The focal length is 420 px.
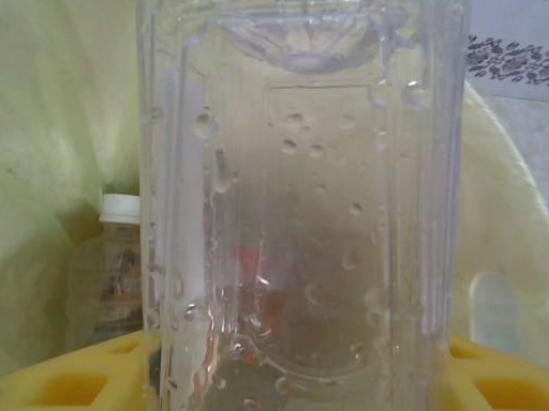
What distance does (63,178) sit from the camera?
0.248 meters

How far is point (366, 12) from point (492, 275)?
0.501ft

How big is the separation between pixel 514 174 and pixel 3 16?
0.674ft

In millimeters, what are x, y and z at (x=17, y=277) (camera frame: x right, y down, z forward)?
(-154, 43, 258)

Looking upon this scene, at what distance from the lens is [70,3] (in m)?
0.162

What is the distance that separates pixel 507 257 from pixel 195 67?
0.160 metres

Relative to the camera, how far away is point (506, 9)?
42.3 centimetres

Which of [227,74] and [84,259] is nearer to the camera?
[227,74]

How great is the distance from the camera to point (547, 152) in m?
0.576

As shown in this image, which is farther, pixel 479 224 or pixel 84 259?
pixel 84 259

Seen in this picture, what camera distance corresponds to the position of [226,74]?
8.3cm

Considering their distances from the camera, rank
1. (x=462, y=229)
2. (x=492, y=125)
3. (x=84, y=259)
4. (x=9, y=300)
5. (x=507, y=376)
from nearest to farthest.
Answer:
(x=507, y=376), (x=492, y=125), (x=462, y=229), (x=9, y=300), (x=84, y=259)

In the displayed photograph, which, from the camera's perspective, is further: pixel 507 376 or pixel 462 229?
pixel 462 229

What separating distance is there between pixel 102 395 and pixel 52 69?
0.533ft

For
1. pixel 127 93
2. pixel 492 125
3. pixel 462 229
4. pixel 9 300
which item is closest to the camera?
pixel 492 125

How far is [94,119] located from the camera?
22.9 centimetres

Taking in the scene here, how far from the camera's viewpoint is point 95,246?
0.312 m

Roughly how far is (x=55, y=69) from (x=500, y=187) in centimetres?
20.1

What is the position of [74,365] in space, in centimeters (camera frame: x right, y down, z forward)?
(-3.5, 2.8, 7.5)

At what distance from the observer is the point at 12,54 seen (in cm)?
16.4

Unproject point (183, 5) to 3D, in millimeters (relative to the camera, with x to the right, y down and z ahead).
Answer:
(-18, -39, 82)

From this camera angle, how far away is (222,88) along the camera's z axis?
84 mm

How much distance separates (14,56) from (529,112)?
2.089 ft
